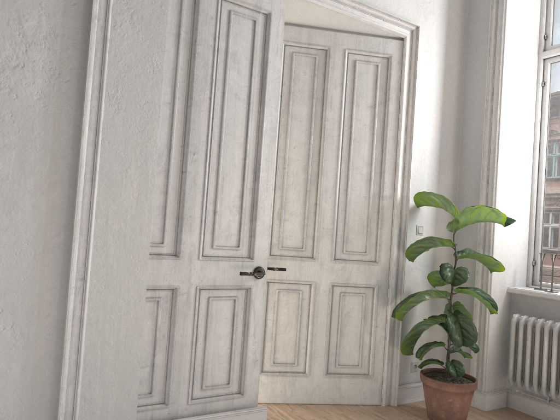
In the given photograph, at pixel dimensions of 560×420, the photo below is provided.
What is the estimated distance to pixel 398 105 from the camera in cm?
374

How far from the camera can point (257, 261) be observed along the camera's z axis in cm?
310

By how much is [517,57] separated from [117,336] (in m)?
3.62

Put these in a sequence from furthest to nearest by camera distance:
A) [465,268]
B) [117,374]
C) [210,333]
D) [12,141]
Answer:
[465,268]
[210,333]
[117,374]
[12,141]

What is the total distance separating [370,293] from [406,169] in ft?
3.25

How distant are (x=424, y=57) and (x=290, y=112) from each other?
1207 millimetres

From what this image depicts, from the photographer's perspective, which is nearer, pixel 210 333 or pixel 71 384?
pixel 71 384

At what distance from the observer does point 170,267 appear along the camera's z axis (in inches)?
110

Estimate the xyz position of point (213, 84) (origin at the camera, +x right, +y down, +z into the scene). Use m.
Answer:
(-0.40, -0.78, 2.93)

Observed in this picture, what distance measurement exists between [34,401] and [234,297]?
120cm

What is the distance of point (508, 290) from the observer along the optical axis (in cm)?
385

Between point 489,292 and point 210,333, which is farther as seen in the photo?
point 489,292

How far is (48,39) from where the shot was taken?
2.44 metres

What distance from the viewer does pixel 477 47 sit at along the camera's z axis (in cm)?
403

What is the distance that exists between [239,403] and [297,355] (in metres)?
0.68

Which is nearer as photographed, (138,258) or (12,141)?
(12,141)

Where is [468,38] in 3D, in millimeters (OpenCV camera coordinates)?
(1599, -1490, 4116)

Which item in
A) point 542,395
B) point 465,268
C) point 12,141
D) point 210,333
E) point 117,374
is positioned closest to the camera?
point 12,141

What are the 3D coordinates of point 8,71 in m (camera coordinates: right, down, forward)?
(-1.31, -0.69, 2.35)

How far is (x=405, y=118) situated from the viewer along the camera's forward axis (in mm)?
3754

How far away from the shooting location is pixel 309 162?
11.9ft

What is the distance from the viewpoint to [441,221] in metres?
3.99

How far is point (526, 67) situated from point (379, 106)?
4.37 feet
